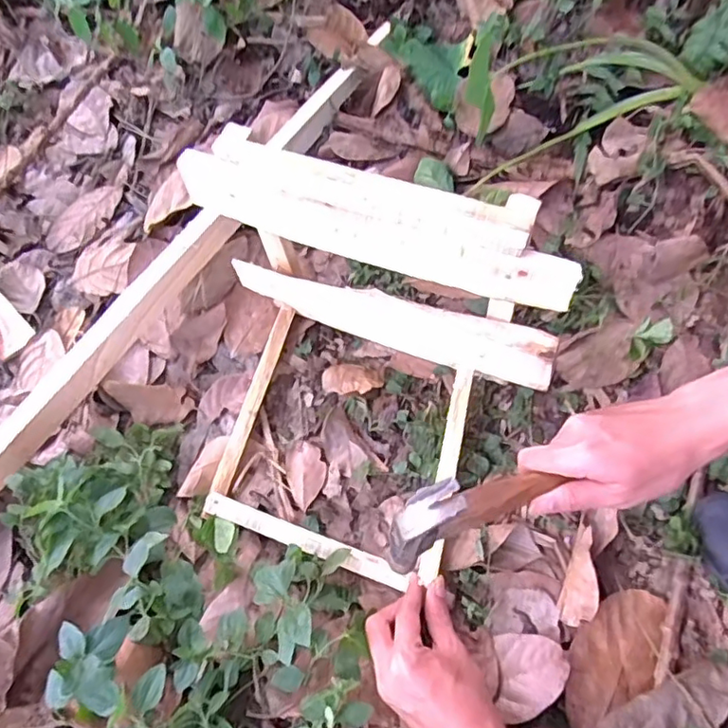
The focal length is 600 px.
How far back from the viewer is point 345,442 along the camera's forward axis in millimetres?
634

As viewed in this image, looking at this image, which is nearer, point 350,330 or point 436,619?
point 436,619

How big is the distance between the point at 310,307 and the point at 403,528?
0.327 meters

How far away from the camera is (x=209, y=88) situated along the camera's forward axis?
86.4cm

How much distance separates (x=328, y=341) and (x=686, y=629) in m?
0.447

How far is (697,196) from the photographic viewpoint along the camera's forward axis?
2.096 feet

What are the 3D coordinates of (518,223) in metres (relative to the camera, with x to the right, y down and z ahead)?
(0.110, -0.100, 0.425)

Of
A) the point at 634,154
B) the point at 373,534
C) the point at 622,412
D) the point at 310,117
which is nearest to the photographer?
the point at 622,412

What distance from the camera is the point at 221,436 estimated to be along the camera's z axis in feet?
2.132

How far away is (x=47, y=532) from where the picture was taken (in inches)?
20.36

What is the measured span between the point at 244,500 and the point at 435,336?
254mm

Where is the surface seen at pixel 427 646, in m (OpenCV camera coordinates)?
(0.053, 0.235, 0.498)

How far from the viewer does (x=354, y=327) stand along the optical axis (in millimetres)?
664

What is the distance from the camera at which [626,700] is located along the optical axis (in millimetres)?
490

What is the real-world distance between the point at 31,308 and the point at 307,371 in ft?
1.193

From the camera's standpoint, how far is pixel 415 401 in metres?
0.645

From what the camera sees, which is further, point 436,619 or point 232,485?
point 232,485

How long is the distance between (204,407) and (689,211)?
570 millimetres

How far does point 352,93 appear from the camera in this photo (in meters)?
0.787

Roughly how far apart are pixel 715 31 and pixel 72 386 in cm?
75.7

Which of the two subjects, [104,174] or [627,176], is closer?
[627,176]

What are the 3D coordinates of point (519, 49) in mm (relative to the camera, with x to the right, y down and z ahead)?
(194, -391, 744)

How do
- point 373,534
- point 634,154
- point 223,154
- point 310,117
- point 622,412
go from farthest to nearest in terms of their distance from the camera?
point 310,117, point 634,154, point 373,534, point 223,154, point 622,412
